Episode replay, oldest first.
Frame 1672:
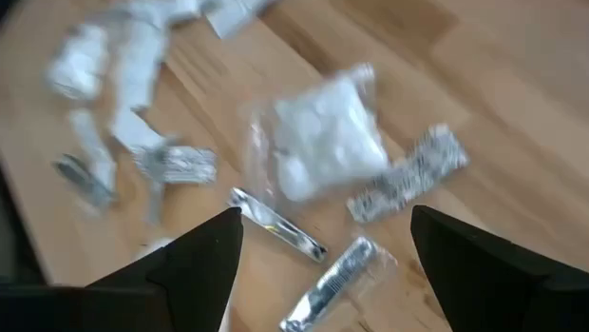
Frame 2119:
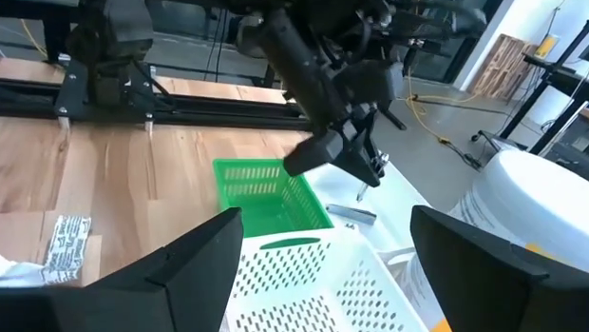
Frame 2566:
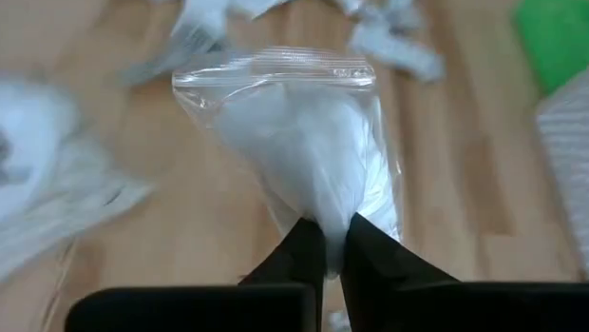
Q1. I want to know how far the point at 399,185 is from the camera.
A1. Its depth is about 199 mm.

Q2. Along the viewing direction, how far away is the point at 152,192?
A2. The depth is 157 mm.

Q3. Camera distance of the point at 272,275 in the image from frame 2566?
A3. About 60 mm from the camera.

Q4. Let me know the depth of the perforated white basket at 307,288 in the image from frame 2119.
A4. Depth: 335 mm.

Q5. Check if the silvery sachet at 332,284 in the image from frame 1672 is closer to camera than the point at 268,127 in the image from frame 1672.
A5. Yes

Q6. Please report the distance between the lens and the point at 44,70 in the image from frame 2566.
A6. Somewhere near 169 mm.

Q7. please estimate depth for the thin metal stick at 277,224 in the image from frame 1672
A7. Roughly 211 mm from the viewpoint.

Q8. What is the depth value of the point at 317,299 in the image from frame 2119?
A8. Somewhere near 332 mm.

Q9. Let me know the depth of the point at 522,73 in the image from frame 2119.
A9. Somewhere near 4602 mm.

